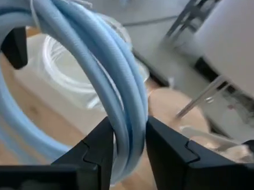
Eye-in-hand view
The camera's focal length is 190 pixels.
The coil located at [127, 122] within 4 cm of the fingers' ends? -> yes
